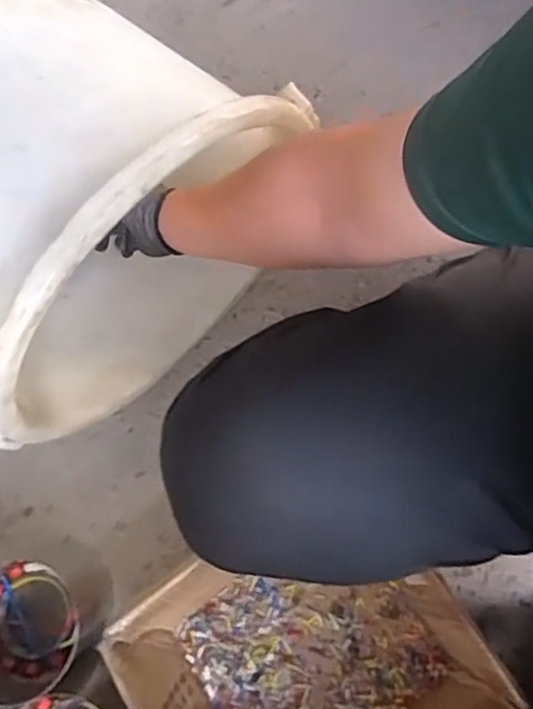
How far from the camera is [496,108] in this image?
272 millimetres

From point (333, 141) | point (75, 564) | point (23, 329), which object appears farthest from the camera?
point (75, 564)

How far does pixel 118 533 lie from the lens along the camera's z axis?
2.729ft

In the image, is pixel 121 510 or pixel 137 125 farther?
pixel 121 510

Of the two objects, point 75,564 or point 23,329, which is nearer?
point 23,329

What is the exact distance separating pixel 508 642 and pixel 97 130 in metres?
0.721

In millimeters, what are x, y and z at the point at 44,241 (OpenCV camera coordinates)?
(-170, -89, 488)

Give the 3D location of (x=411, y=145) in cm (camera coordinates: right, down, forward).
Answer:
(7.8, -11.3, 33.4)

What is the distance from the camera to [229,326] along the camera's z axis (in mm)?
861

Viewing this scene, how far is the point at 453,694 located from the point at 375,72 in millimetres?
776

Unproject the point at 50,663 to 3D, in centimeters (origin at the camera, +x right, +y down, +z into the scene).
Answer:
(-22.0, 30.4, 72.4)

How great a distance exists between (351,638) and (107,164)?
1.945 ft

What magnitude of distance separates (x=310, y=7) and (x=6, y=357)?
2.402ft

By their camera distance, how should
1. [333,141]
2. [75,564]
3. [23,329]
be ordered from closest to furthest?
[333,141]
[23,329]
[75,564]

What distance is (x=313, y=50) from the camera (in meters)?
0.909

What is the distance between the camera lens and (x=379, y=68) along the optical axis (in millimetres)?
899

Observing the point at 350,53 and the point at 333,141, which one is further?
the point at 350,53

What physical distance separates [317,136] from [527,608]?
0.637 metres

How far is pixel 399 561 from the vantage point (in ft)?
1.477

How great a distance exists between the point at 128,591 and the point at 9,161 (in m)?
0.534

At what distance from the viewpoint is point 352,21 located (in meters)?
0.919

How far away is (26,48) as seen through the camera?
52.4 cm

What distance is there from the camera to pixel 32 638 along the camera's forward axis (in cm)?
76.9
